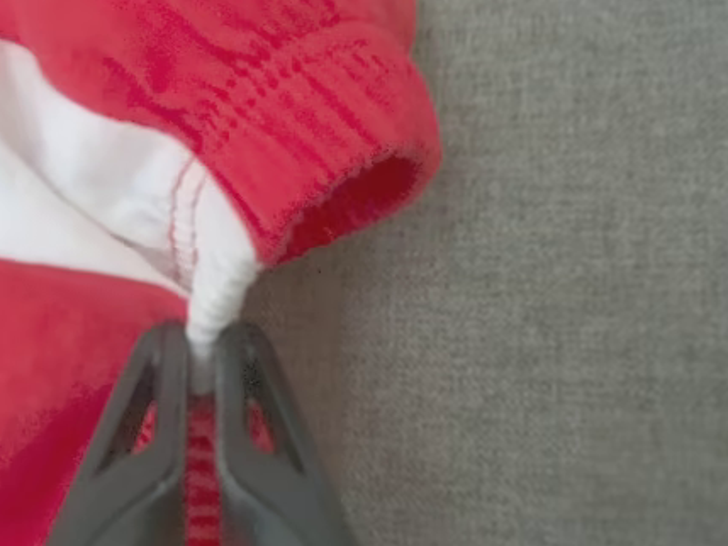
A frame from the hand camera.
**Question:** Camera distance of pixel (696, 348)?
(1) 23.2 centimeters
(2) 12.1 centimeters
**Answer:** 2

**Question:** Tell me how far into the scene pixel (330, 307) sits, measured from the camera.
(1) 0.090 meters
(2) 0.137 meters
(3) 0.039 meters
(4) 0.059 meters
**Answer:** 2

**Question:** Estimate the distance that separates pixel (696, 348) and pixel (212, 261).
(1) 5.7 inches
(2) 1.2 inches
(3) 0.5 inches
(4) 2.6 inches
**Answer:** 4

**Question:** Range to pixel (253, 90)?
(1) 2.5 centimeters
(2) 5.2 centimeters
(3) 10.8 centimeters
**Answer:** 3

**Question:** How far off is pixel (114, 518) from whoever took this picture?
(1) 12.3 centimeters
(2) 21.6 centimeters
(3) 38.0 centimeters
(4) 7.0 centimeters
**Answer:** 4

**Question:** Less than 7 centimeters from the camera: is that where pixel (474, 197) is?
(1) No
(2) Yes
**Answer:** 1

